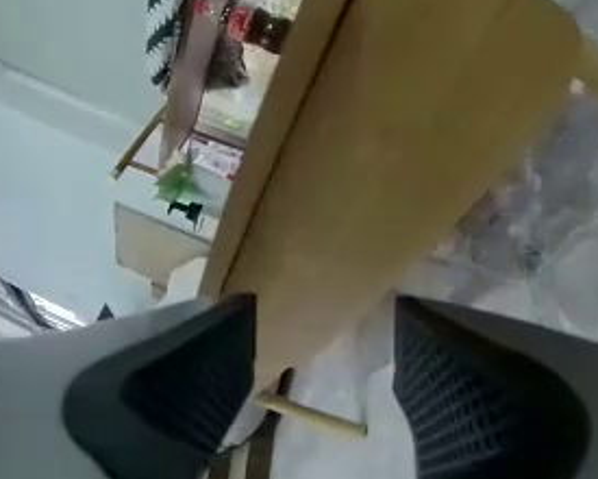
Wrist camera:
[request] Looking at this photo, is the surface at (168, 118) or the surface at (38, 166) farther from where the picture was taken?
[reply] surface at (38, 166)
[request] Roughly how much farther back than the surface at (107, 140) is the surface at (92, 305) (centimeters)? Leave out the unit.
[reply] 140.9
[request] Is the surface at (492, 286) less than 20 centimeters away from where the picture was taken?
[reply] No
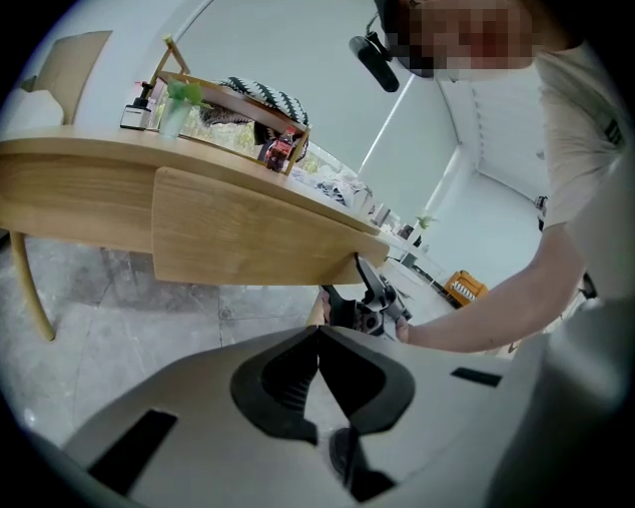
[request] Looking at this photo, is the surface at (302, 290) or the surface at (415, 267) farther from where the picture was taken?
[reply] surface at (415, 267)
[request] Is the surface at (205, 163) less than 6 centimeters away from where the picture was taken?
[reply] No
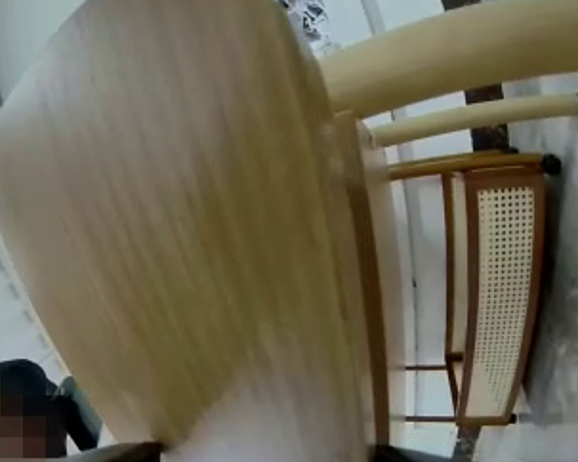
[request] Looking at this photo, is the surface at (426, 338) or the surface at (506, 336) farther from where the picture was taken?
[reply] surface at (426, 338)
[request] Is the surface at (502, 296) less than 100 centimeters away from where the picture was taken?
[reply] Yes
